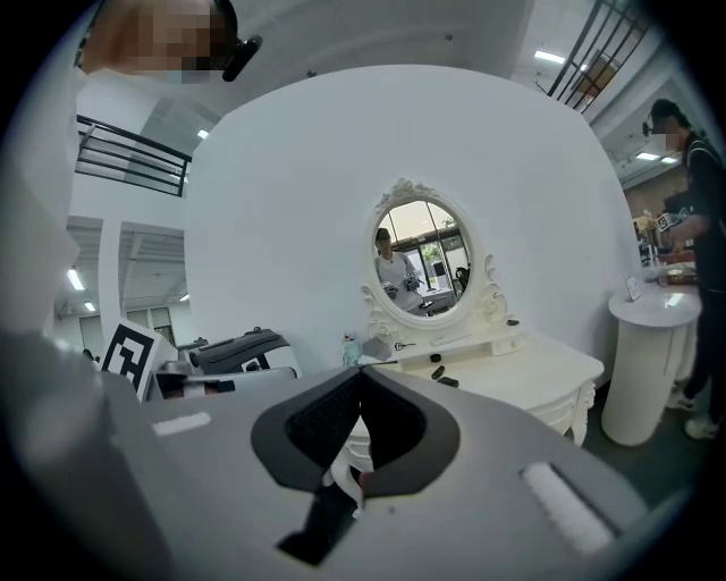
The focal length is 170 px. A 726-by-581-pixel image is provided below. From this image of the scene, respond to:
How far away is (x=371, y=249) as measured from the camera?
2.667 feet

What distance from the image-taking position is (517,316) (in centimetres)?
62.8

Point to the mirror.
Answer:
(422, 260)

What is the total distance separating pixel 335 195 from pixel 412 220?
1.417 ft

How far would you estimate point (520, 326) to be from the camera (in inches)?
22.10

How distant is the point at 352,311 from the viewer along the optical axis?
86.0cm

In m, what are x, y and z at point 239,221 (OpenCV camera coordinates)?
(-0.945, -0.484, 1.107)

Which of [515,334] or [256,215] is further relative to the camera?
[256,215]

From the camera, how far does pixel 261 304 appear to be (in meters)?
1.051

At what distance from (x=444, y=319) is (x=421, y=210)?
0.527m

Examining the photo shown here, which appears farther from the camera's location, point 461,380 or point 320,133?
point 320,133

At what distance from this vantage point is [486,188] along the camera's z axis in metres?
0.645

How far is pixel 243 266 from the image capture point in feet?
3.600

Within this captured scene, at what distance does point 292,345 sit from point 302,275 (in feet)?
1.462

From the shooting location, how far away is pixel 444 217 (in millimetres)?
744

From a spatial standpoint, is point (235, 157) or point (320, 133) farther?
point (235, 157)

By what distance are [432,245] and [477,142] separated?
62.2 centimetres

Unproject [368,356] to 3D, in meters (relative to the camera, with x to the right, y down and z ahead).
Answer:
(0.023, 0.330, 0.750)
